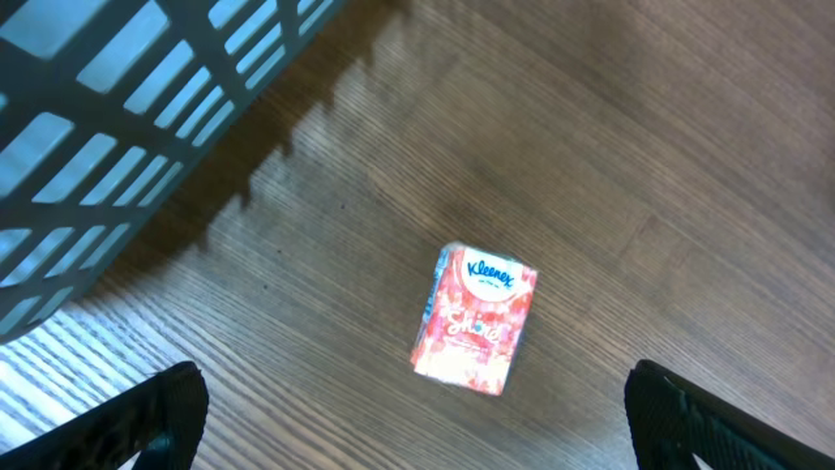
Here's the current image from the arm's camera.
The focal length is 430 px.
The red-and-white packet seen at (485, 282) is on the left or the right of the end effector? Answer in a sentence.
Answer:
In the photo, the red-and-white packet is found to the right of the gripper.
What advance is still needed to bring the fingertips level with the red-and-white packet? Answer in a sentence.
Answer:
The remaining forward travel before the fingers are even with the red-and-white packet is 13.0 cm.
